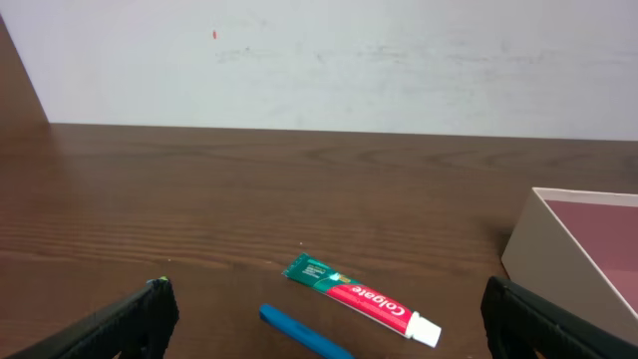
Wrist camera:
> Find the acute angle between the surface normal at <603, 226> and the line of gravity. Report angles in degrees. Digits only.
90
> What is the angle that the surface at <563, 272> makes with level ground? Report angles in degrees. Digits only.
90
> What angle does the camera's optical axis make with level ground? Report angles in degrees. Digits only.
32
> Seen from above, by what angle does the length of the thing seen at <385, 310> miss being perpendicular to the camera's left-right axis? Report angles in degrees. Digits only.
53
